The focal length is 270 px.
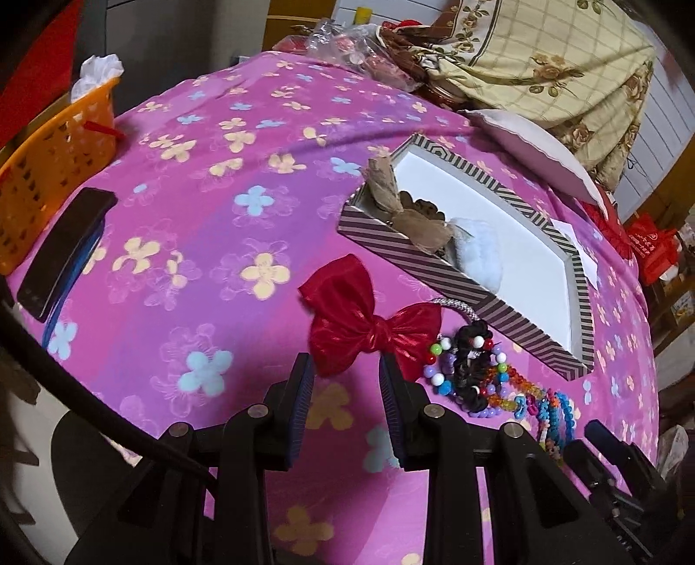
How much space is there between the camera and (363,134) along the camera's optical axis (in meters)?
0.332

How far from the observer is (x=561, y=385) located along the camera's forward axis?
224 millimetres

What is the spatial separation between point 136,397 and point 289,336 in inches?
4.98

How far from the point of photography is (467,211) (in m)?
0.319

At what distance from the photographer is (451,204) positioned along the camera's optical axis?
12.46 inches

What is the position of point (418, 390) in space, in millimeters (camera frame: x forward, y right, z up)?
(91, 26, -36)

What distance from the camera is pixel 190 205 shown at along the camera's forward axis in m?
0.219

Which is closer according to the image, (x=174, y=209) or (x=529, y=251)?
(x=174, y=209)

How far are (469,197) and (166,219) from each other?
0.379 meters

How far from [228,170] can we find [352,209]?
0.150 m

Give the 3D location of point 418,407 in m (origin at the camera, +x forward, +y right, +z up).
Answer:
(0.082, 0.024, -0.039)

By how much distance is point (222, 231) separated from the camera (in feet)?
0.706

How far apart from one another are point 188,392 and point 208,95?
0.506 m

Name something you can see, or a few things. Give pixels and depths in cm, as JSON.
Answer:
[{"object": "red bow", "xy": [369, 317], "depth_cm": 18.5}]

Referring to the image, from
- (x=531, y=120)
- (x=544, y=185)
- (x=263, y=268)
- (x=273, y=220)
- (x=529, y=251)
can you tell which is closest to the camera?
(x=263, y=268)

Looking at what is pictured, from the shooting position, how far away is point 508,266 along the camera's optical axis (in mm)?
289

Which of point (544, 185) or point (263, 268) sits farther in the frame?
point (544, 185)

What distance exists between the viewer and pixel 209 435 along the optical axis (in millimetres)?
68
